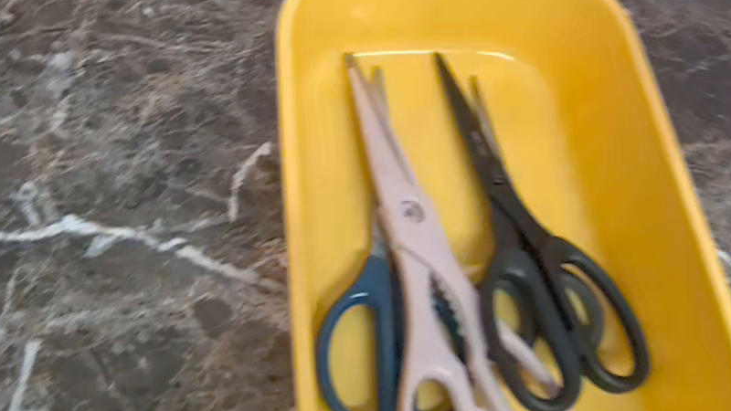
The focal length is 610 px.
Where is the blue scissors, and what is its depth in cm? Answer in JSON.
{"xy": [373, 293], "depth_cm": 26.6}
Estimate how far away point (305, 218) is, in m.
0.286
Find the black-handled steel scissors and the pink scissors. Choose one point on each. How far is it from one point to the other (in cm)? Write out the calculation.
Black-handled steel scissors: pixel (556, 281), depth ≈ 26.9 cm
Pink scissors: pixel (428, 262), depth ≈ 26.8 cm
Difference across the image ≈ 5.7 cm
Depth difference = 26.9 − 26.8 = 0.1 cm
Distance = √(difference across the image² + depth difference²) = √(5.7² + 0.1²) = 5.7 cm
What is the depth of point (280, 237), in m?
0.286
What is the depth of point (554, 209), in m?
0.305
